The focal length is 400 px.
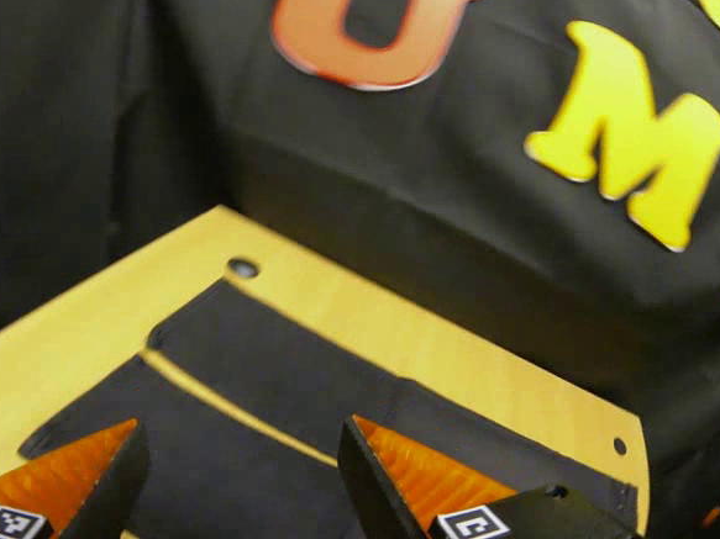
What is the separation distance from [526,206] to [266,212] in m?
0.412

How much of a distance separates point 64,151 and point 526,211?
76.0 cm

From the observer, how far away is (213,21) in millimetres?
480

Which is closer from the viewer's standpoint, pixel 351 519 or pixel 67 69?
pixel 351 519

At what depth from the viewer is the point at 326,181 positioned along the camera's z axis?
0.582m

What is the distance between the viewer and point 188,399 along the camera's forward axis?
0.325 meters

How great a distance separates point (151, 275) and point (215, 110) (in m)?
0.323

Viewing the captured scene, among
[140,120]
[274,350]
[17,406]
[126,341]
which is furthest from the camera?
[140,120]

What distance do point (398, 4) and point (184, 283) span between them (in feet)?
1.743

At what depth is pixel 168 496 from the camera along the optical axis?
0.769 ft

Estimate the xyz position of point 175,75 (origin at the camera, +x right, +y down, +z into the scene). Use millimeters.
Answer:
(-293, -386, 550)

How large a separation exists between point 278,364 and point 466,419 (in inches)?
10.99

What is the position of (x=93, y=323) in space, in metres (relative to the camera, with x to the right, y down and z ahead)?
(-0.275, 0.067, 0.341)

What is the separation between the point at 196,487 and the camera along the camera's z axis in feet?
0.830

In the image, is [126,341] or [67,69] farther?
[67,69]

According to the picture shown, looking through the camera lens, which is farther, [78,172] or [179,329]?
[78,172]

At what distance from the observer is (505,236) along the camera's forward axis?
542 millimetres

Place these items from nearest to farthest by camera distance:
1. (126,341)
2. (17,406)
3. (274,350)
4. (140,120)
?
(17,406), (126,341), (274,350), (140,120)

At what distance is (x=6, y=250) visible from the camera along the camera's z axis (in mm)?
520

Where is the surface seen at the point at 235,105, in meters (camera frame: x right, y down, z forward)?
(-0.180, -0.293, 0.543)

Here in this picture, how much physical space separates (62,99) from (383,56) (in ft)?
1.753

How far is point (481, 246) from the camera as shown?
56.2 cm

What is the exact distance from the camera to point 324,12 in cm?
45.9
